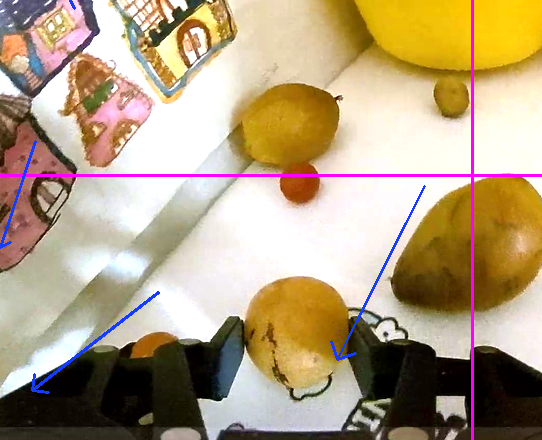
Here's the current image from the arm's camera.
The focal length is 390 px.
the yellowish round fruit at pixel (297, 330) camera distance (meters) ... 0.124
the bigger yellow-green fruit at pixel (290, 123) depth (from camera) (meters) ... 0.238
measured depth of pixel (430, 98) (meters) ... 0.264
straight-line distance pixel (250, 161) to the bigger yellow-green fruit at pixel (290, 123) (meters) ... 0.058
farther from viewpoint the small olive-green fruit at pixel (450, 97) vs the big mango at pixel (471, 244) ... small olive-green fruit
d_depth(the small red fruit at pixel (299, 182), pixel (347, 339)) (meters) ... 0.101
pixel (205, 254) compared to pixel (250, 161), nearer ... pixel (205, 254)
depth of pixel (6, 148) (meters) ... 0.154
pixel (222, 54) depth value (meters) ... 0.237
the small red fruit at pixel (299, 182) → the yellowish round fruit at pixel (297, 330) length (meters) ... 0.121
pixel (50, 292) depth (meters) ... 0.189
